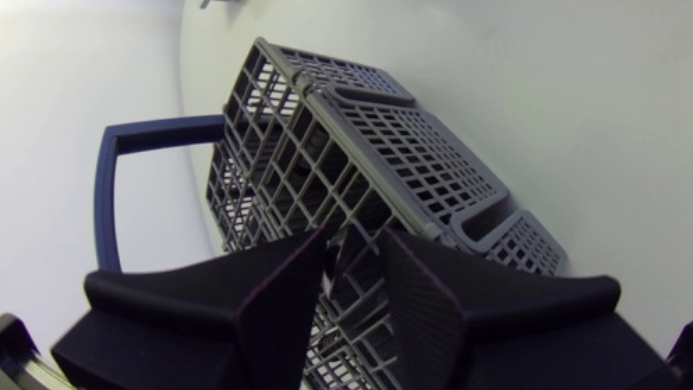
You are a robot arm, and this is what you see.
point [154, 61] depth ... 64.7 centimetres
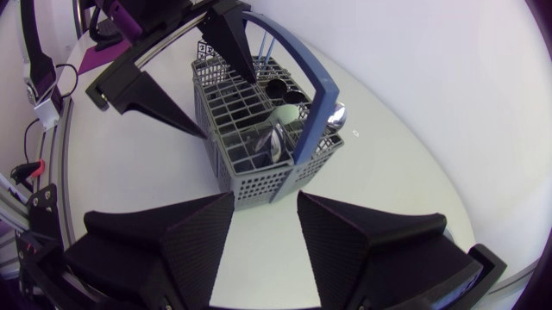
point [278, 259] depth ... 24.1 centimetres
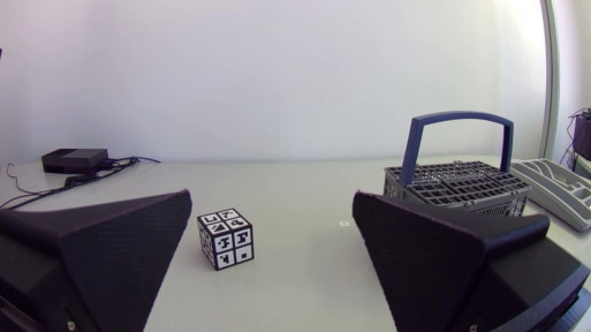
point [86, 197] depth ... 47.7 centimetres
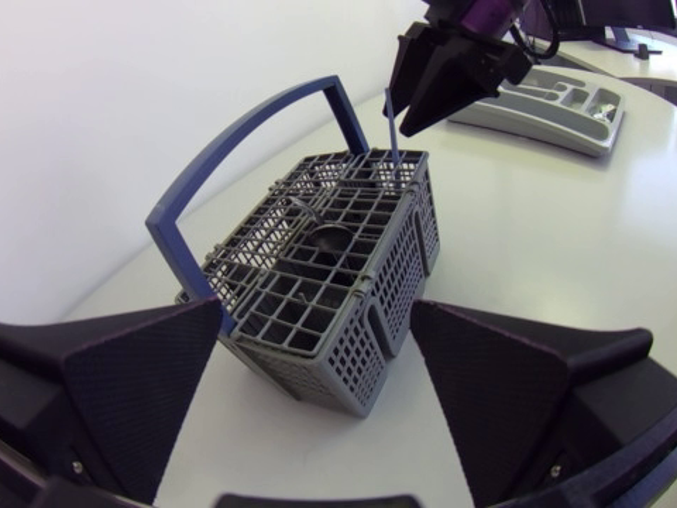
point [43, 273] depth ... 46.6 centimetres
